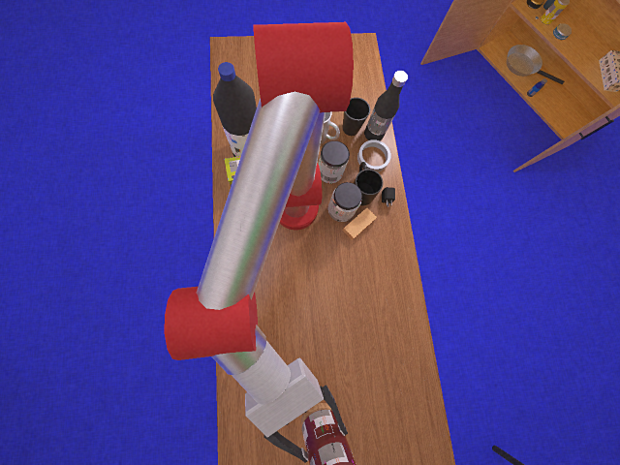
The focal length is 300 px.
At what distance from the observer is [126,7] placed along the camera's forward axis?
6.520 ft

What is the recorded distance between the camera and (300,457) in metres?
0.507

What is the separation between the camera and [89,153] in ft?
5.636

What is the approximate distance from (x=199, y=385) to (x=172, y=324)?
131.6 cm

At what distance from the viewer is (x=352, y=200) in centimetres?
73.2

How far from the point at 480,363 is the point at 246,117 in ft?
5.402

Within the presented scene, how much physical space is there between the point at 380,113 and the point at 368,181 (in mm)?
178

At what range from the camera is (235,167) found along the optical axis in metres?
0.778

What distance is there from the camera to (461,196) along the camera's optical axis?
1.791 metres

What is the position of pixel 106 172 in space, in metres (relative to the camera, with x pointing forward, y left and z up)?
(1.695, 1.146, 0.335)

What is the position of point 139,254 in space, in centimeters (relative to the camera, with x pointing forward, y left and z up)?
(159.4, 89.9, -11.5)

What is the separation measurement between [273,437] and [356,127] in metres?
0.750

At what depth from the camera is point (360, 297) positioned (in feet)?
2.578

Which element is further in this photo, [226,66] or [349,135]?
[349,135]

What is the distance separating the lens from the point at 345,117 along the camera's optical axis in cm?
83.3

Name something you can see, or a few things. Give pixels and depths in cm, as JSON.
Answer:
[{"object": "box", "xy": [359, 224], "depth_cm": 81.1}, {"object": "jar", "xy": [345, 201], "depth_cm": 73.0}, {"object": "bottle", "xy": [386, 108], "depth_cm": 76.1}, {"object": "can", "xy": [333, 161], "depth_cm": 75.7}]

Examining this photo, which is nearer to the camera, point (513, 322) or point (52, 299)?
point (52, 299)

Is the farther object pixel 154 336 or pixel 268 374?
pixel 154 336
